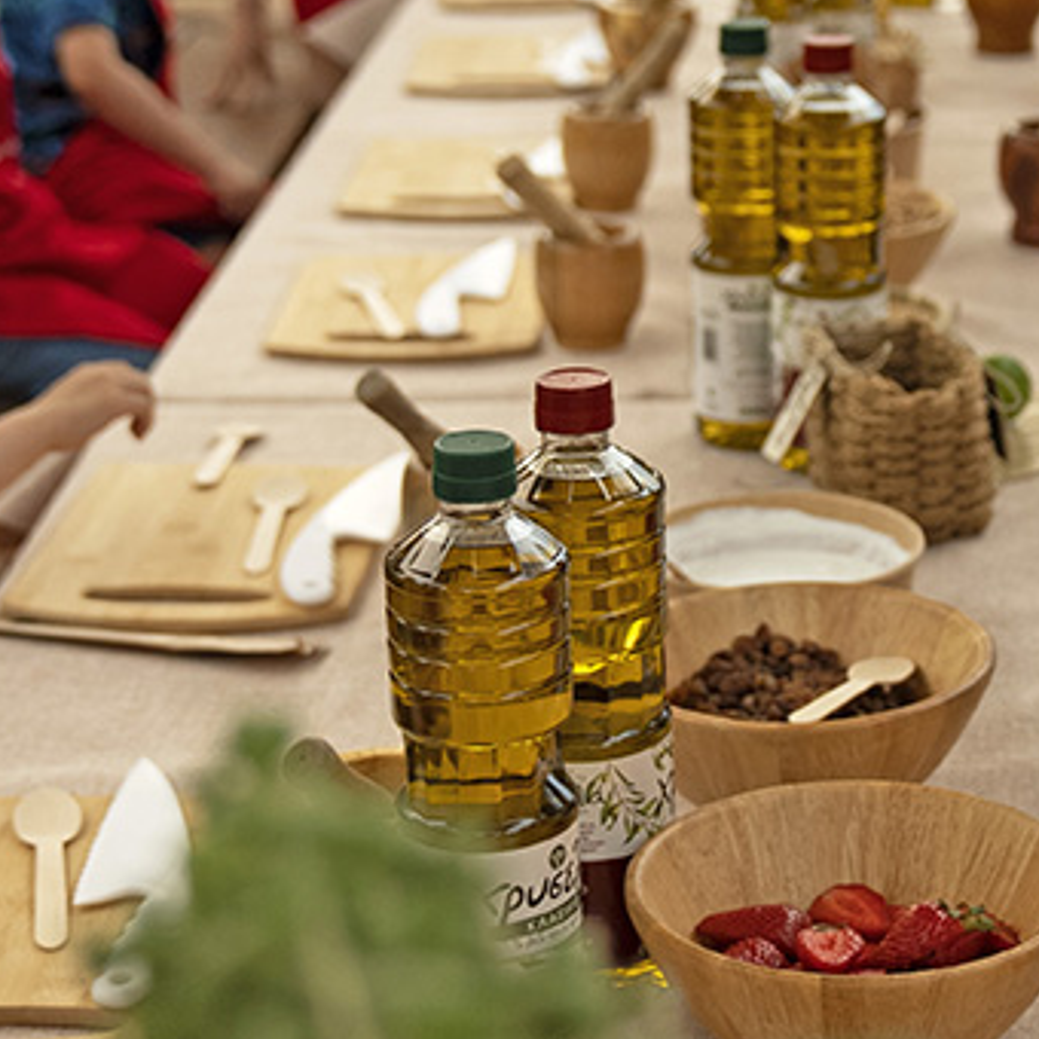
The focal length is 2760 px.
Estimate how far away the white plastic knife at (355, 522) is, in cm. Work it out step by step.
Edges: (417, 459), (283, 594)
True span parallel to the image plane: about 12.0 cm
Apparent span = sqrt((417 - 283)^2 + (594 - 459)^2) = 190 px
Depth = focal length * true span / apparent span = 2760 * 12.0 / 190 = 174.3 cm
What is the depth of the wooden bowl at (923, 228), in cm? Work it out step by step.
Edges: (916, 183), (905, 289)
True span parallel to the image plane: about 8.5 cm
Apparent span = sqrt((916 - 905)^2 + (289 - 183)^2) = 107 px
Depth = focal length * true span / apparent span = 2760 * 8.5 / 107 = 219.3 cm
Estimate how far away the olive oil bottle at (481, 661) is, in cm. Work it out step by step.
Edges: (491, 430), (511, 952)
True span parallel to the image plane: about 19.3 cm
Apparent span = sqrt((511 - 491)^2 + (952 - 430)^2) = 522 px
Depth = focal length * true span / apparent span = 2760 * 19.3 / 522 = 102.0 cm
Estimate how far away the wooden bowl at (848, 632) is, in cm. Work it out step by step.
Edges: (669, 689), (994, 664)
True span parallel to the image plane: about 16.0 cm
Apparent span = sqrt((994 - 669)^2 + (689 - 664)^2) = 326 px
Depth = focal length * true span / apparent span = 2760 * 16.0 / 326 = 135.5 cm
